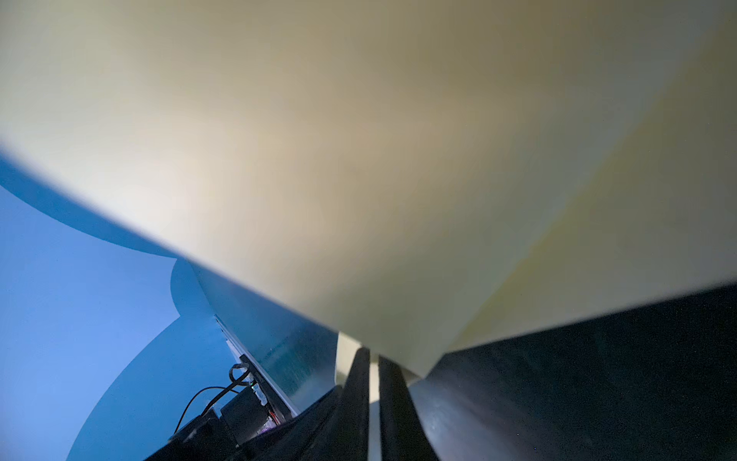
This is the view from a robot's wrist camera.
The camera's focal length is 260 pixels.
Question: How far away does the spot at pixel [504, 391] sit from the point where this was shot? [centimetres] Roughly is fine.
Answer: 6

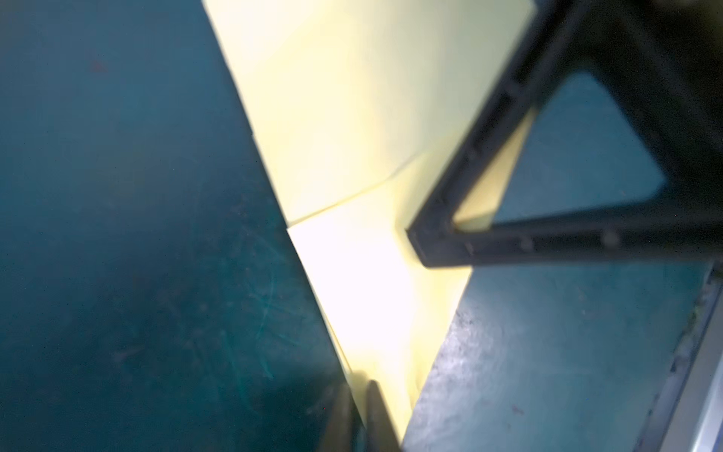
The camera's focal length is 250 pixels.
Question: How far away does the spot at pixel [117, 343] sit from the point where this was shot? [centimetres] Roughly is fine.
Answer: 9

